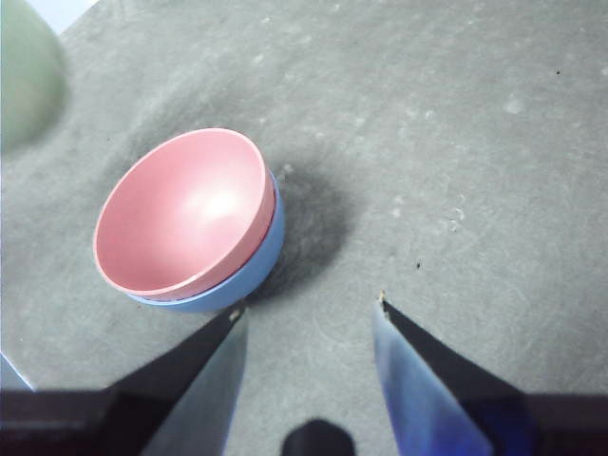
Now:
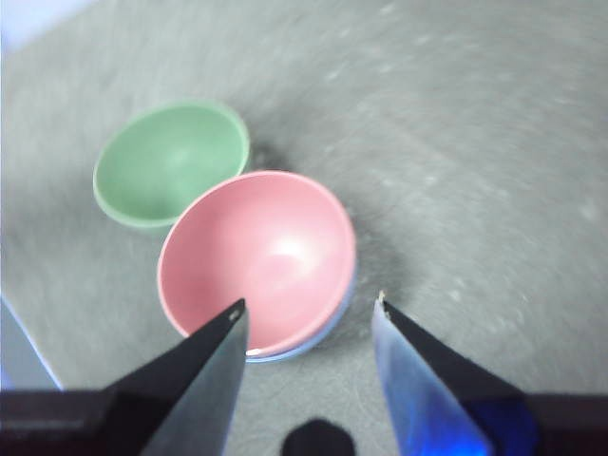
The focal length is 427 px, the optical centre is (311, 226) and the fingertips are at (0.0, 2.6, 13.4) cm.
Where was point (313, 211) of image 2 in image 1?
[236, 160]
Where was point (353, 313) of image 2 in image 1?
[303, 253]
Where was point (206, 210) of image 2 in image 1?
[138, 182]
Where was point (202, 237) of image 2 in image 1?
[139, 210]
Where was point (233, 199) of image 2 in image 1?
[163, 168]
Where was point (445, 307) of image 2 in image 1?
[388, 225]
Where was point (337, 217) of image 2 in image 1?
[257, 159]
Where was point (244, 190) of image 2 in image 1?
[172, 156]
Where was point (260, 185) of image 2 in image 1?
[186, 147]
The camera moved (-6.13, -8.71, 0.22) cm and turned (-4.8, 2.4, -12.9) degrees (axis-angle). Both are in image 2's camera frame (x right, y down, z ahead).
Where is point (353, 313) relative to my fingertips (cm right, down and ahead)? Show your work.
Same point in image 1: (303, 253)
Lens distortion: small
Corrected for the turn = (303, 253) rotated by (4.8, -2.4, 12.9) degrees = (283, 213)
Shift in y = 213 - 313 = -100 px
Pixels from centre = 213 - 226 = -13 px
Depth = (focal length * move down - pixels from centre * move ahead) / shift = (427 * (-8.71) - (-13) * 0.22) / (-100) = (-3719.17 - (-2.86)) / (-100) = -3716.31 / (-100) = 37.2 cm
Right of the camera = (x - centre x) * depth / focal length = (353 - 311) * 37.2 / 427 = 3.7 cm
Down from the camera = (y - centre y) * depth / focal length = (313 - 226) * 37.2 / 427 = 7.6 cm
Offset = (right, down, depth) - fingertips = (3.7, 7.6, 37.2) - (0.0, 2.6, 13.4) = (3.7, 5.0, 23.8) cm
Between the fingers? no
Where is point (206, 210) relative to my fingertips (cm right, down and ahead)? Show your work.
Same point in image 1: (138, 182)
Lens distortion: small
Corrected for the turn = (138, 182) rotated by (4.8, -2.4, 12.9) degrees = (133, 104)
Shift in y = 104 - 210 = -106 px
Pixels from centre = 104 - 226 = -122 px
Depth = (focal length * move down - pixels from centre * move ahead) / shift = (427 * (-8.71) - (-122) * 0.22) / (-106) = (-3719.17 - (-26.84)) / (-106) = -3692.33 / (-106) = 34.8 cm
Right of the camera = (x - centre x) * depth / focal length = (206 - 311) * 34.8 / 427 = -8.6 cm
Down from the camera = (y - centre y) * depth / focal length = (210 - 226) * 34.8 / 427 = -1.3 cm
Offset = (right, down, depth) - fingertips = (-8.6, -1.3, 34.8) - (0.0, 2.6, 13.4) = (-8.6, -3.9, 21.4) cm
Between the fingers? no
